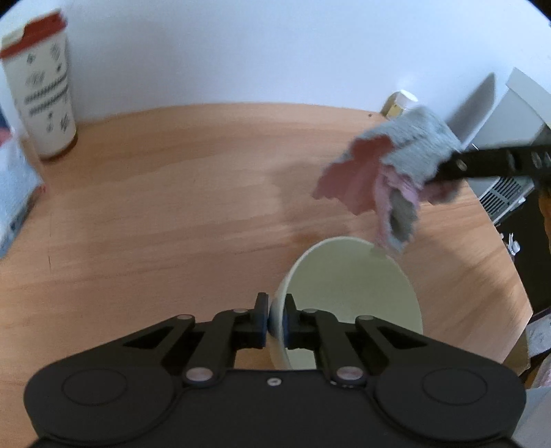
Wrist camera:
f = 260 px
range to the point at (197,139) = 0.294 metres
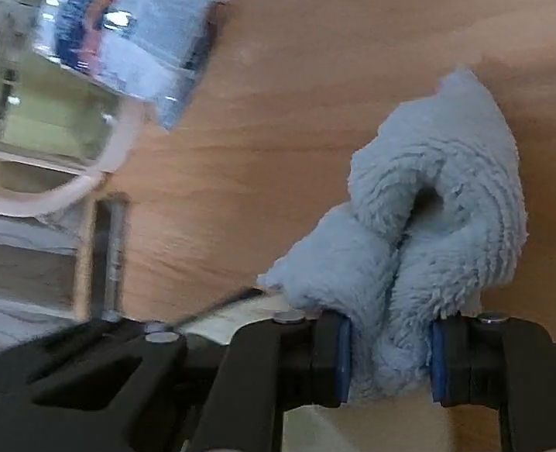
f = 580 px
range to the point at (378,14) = 0.285 metres
